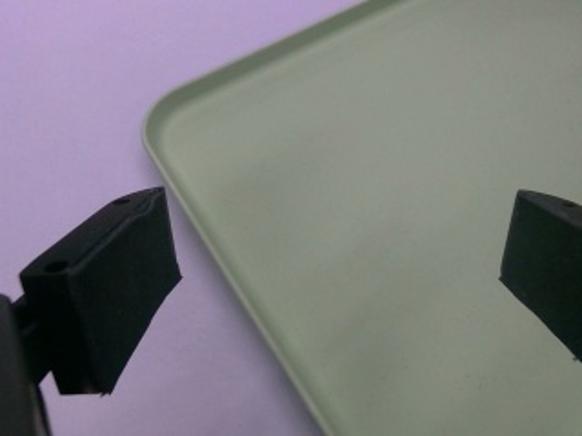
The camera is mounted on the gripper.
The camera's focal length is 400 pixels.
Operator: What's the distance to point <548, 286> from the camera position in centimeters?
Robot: Approximately 8.2 centimeters
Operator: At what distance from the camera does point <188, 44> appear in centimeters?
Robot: Approximately 28.1 centimeters
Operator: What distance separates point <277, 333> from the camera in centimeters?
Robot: Approximately 17.6 centimeters
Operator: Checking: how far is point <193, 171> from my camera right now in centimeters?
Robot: Approximately 22.3 centimeters
